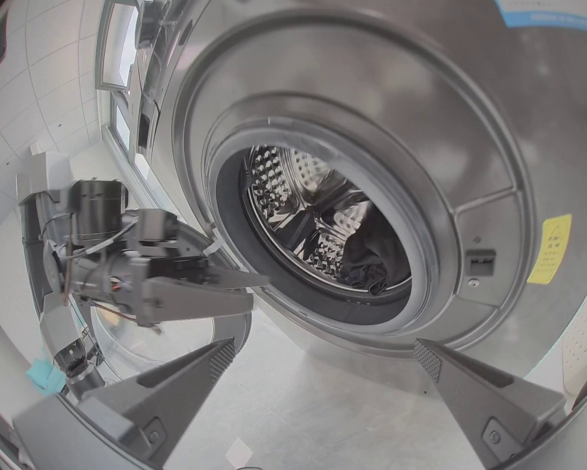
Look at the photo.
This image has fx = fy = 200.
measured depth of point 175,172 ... 11.8 in
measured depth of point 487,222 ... 3.3 in
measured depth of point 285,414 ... 18.1 in
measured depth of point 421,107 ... 3.0 in
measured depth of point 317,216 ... 23.8 in
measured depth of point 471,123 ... 2.5 in
